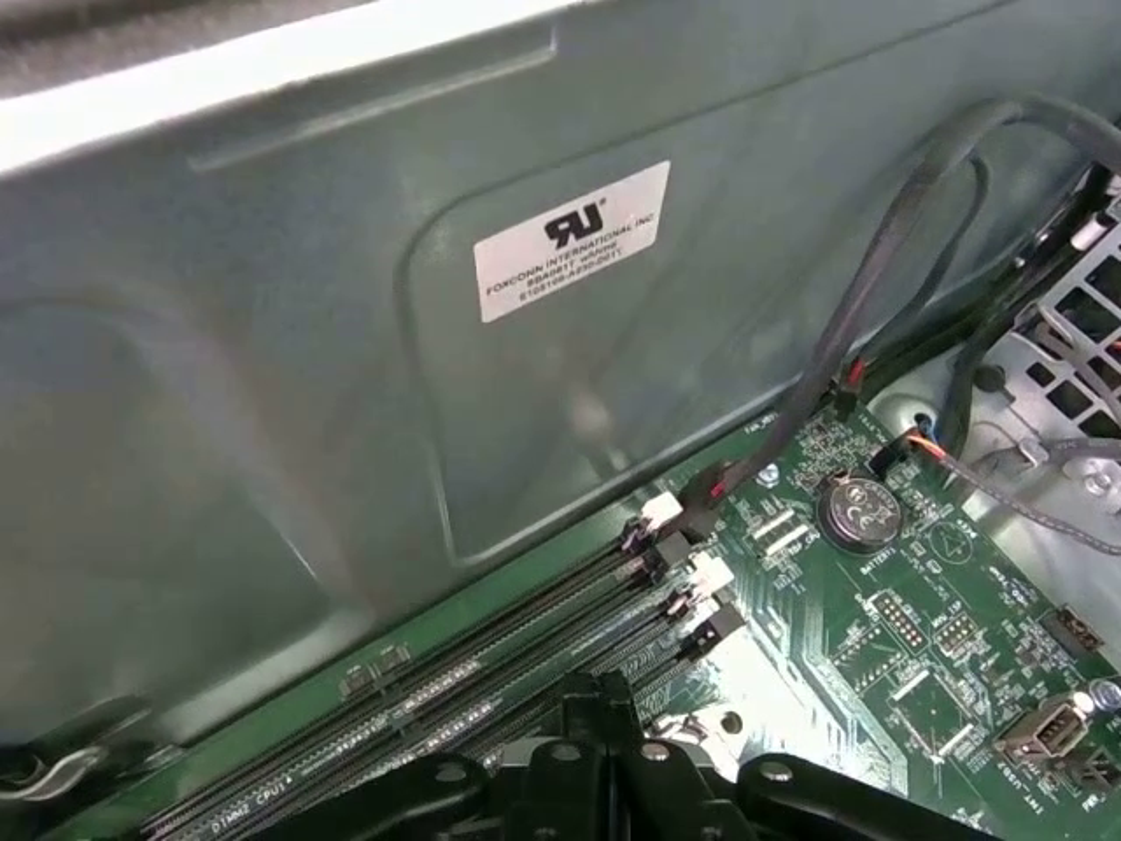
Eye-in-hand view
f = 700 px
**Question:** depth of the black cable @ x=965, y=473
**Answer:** Roughly 7.3 inches from the viewpoint.

